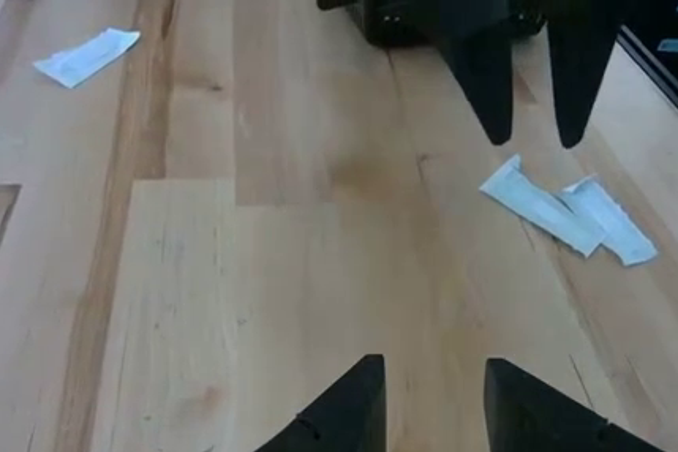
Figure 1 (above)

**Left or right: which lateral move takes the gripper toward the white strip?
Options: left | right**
left

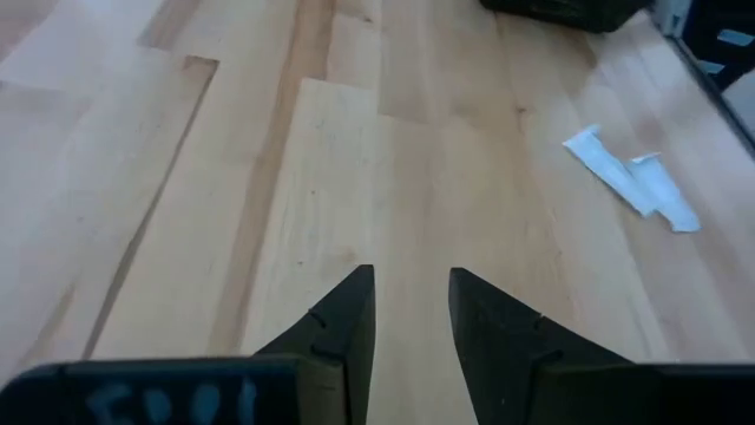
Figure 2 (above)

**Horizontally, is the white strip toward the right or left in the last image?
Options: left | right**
right

